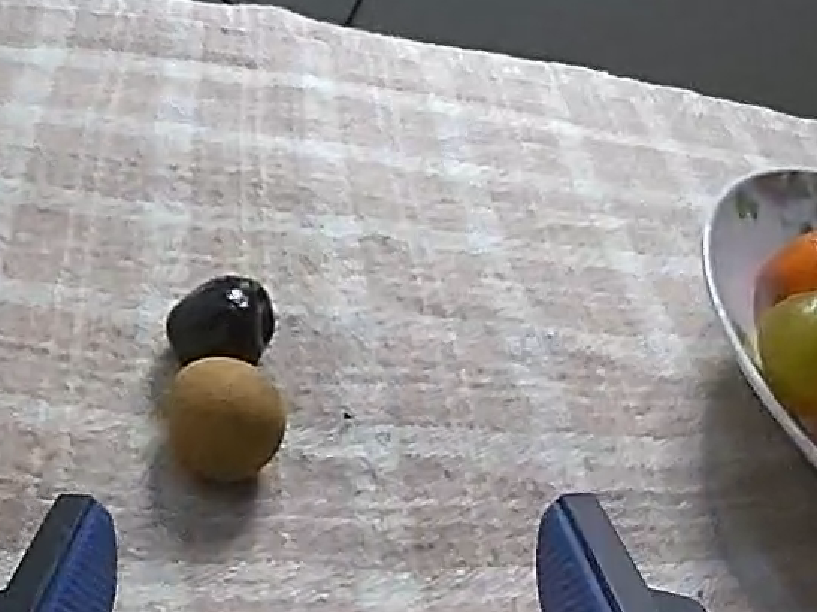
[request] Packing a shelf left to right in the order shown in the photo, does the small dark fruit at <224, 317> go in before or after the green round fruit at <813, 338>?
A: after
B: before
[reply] B
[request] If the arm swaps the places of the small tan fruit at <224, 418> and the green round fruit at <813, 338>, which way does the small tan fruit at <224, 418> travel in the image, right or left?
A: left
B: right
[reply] B
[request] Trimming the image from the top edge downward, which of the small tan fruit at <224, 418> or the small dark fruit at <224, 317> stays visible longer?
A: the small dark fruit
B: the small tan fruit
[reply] B
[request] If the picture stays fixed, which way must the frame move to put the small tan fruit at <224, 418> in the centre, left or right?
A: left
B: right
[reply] A
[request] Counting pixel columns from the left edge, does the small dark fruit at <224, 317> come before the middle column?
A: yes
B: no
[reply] A
